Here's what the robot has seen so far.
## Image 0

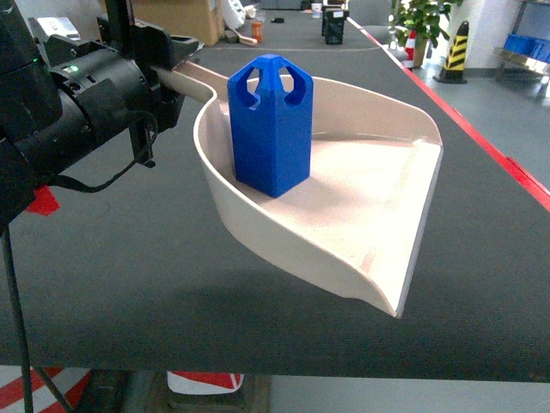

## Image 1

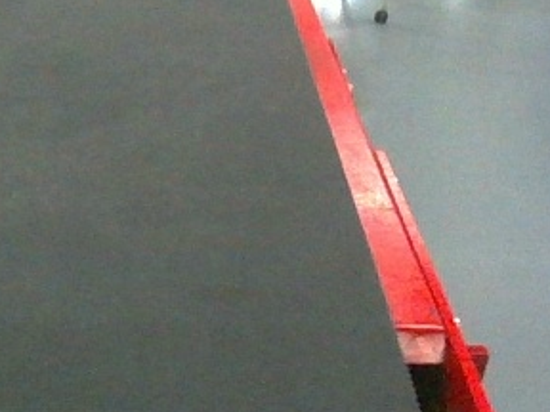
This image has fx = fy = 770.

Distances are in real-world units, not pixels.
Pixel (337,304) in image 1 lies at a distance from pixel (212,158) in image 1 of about 20.7 centimetres.
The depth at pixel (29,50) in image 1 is 82.7 centimetres.
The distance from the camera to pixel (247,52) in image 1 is 84.4 centimetres.
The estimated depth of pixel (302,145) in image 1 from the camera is 65.6 centimetres.
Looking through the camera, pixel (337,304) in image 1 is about 47.1 centimetres away.
